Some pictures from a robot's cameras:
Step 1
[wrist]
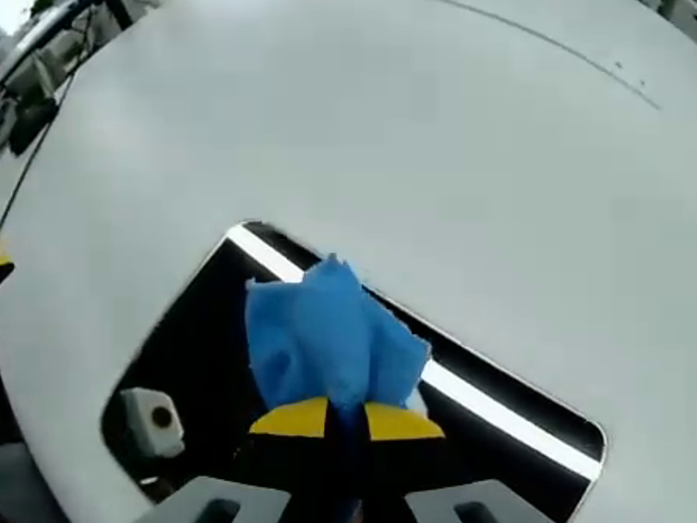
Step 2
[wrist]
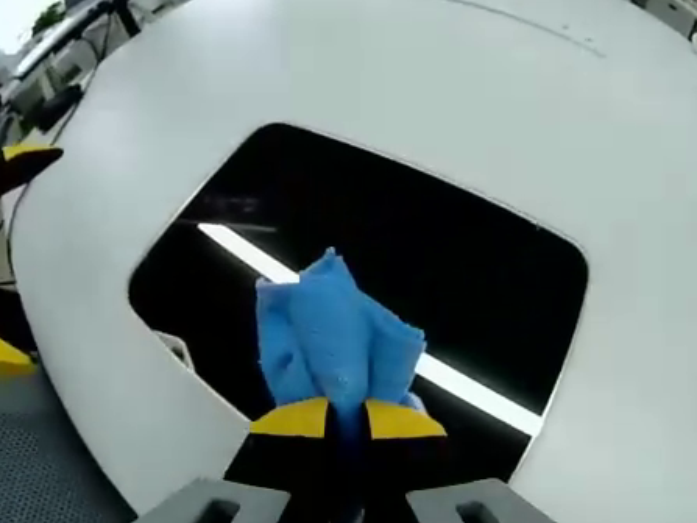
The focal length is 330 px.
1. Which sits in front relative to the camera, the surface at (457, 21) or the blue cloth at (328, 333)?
The blue cloth at (328, 333)
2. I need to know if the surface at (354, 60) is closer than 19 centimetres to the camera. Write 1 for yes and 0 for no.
0
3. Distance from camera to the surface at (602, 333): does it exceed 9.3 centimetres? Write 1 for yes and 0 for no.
1
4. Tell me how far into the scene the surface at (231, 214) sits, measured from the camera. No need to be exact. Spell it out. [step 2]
Nineteen centimetres
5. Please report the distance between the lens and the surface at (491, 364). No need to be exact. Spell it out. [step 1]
Thirteen centimetres
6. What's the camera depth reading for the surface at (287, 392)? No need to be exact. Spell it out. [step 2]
Thirteen centimetres
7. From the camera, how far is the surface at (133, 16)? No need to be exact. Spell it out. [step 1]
Fifty-eight centimetres
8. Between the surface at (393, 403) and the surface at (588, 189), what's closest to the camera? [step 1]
The surface at (393, 403)
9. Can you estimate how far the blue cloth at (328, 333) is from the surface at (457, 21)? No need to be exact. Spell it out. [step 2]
Thirty-seven centimetres
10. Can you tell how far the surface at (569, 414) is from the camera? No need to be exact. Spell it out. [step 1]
Twelve centimetres
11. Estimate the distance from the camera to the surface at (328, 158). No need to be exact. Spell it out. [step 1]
Nineteen centimetres
